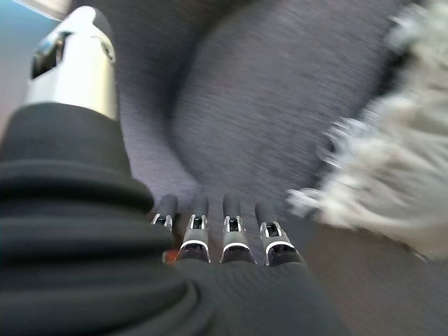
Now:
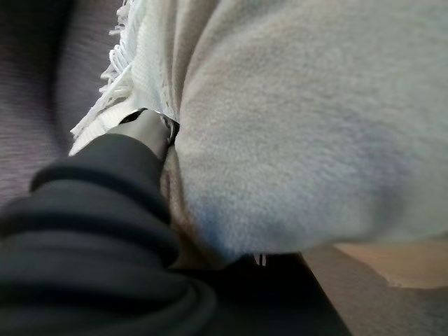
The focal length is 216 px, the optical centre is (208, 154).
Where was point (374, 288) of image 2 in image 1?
out of view
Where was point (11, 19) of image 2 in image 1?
[156, 81]
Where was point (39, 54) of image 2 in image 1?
[169, 102]
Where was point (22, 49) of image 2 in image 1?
[160, 99]
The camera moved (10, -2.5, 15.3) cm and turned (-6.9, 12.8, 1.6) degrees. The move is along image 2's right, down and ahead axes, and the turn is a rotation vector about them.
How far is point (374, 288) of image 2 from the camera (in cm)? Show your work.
Match in image 1: out of view, so can't triangulate
Estimated depth ≈ 40.0 cm
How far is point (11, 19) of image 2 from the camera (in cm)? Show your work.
Match in image 1: (156, 81)
Lens distortion: too large to triangulate
Estimated depth ≈ 50.6 cm
